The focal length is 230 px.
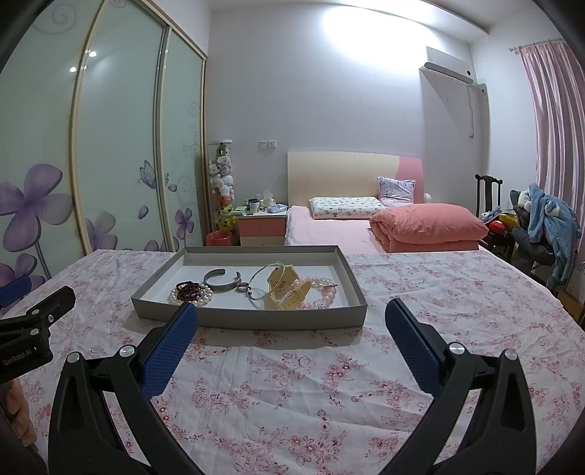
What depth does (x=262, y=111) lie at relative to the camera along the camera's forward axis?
2.007 metres

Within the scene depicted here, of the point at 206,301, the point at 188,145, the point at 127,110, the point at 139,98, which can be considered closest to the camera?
the point at 206,301

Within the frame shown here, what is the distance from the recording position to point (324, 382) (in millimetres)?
185

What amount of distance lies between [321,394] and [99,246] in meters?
1.209

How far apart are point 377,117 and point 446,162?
3.272ft

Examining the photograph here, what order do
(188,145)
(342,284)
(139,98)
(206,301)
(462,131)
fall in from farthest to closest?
(462,131), (188,145), (139,98), (342,284), (206,301)

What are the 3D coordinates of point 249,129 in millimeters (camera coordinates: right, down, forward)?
(-432, -1085, 2064)

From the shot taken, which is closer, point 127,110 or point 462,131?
point 127,110

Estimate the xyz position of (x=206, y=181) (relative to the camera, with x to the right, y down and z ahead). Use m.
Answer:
(-0.889, -0.579, 2.190)

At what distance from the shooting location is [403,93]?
1880 mm

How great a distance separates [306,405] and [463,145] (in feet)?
10.016

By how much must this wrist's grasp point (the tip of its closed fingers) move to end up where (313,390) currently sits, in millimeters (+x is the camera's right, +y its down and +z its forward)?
(19, 107, 47)

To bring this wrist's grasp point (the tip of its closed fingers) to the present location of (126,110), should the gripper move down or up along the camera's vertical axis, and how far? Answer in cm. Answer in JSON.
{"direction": "up", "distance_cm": 79.4}

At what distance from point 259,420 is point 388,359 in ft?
0.482

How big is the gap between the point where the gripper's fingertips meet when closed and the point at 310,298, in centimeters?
20.5

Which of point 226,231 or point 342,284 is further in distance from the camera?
point 226,231

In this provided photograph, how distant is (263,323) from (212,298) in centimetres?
11.3

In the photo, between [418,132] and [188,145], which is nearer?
[188,145]

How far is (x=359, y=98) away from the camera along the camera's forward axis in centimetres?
193.4

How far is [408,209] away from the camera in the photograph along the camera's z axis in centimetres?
122.6

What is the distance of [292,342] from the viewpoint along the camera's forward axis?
0.242 meters

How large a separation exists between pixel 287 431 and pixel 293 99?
7.836 ft

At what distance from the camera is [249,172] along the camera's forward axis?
7.207ft

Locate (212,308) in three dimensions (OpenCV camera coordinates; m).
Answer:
(-0.096, 0.086, 0.249)

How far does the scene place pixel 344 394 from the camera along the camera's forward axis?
0.169 meters

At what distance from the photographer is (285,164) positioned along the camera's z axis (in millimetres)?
2171

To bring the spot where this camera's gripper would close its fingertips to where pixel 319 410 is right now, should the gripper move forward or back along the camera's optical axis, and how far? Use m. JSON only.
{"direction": "forward", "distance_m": 0.025}
